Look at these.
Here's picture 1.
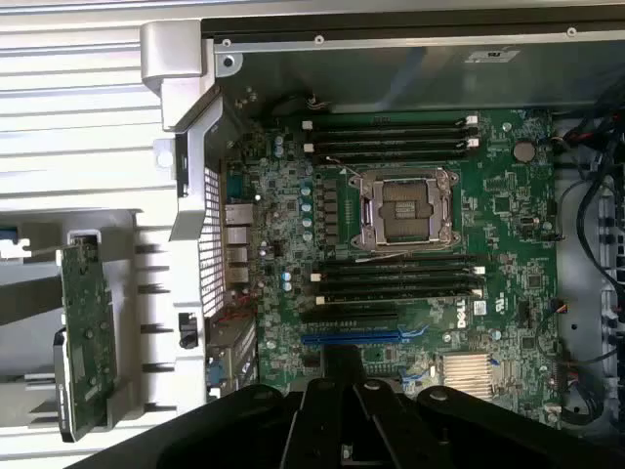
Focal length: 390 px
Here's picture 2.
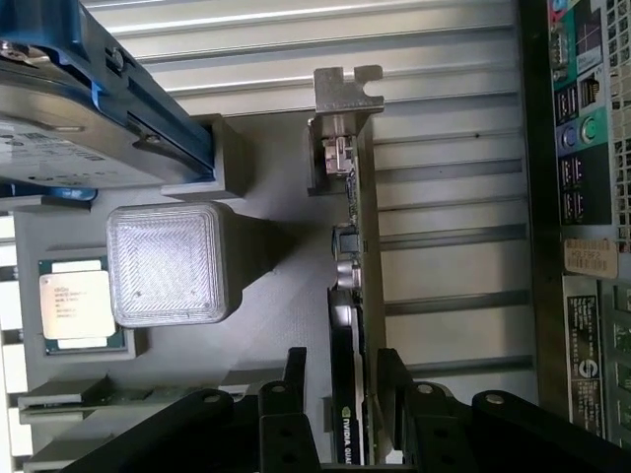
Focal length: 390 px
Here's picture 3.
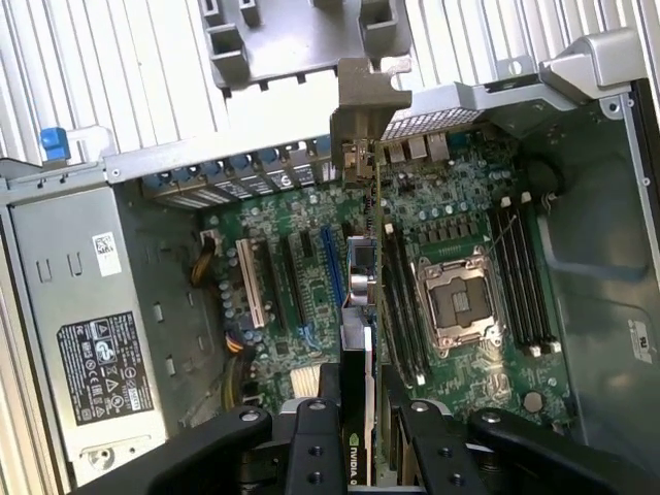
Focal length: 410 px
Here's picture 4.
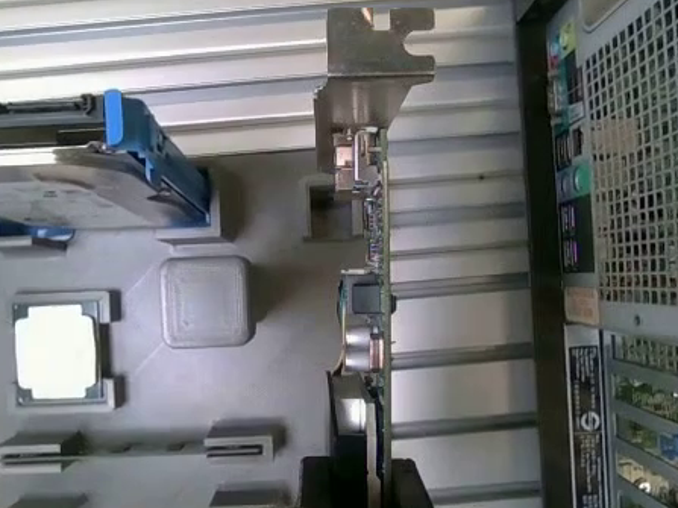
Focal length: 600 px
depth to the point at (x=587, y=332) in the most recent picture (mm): 317
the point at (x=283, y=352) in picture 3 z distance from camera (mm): 401
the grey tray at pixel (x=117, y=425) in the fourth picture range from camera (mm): 319
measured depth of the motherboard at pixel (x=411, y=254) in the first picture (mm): 356
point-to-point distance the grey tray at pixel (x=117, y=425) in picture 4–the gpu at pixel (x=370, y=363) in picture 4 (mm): 215
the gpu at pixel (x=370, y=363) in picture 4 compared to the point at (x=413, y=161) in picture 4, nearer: gpu at pixel (x=370, y=363) in picture 4
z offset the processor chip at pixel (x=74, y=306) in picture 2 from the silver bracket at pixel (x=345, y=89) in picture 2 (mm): 109
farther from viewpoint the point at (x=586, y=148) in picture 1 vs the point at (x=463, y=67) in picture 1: point at (x=586, y=148) in picture 1
